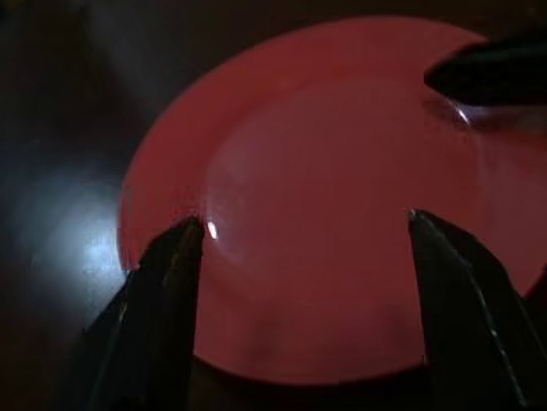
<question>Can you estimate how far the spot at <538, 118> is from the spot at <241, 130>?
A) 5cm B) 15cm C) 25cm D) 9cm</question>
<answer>B</answer>
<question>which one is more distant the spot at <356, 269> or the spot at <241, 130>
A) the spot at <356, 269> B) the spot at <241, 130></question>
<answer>B</answer>
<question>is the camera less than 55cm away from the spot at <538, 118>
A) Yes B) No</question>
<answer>A</answer>
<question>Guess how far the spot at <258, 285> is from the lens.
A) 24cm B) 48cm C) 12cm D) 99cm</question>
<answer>A</answer>
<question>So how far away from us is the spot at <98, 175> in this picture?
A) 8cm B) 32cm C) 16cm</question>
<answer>B</answer>
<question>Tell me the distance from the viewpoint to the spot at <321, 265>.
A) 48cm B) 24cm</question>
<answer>B</answer>
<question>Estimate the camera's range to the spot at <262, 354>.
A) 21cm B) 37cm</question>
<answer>A</answer>
